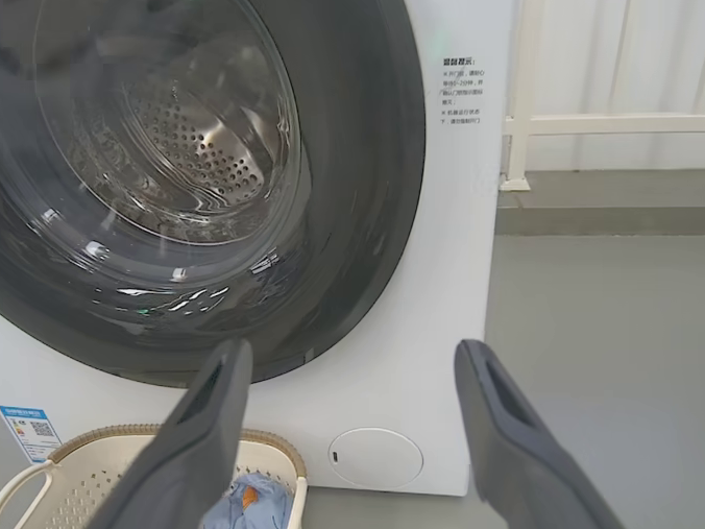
farther from viewpoint the spot at pixel column 620, row 397 vs the spot at pixel column 64, row 239	spot at pixel column 620, row 397
farther target (the spot at pixel column 532, row 149, the spot at pixel column 275, row 293)	spot at pixel column 532, row 149
distance camera to the spot at pixel column 146, row 182 (inches)	18.7
the spot at pixel column 451, row 171 z-depth (inches)	15.5
est. distance the spot at pixel column 620, row 397 to the spot at pixel column 64, row 239 (inches)	28.7
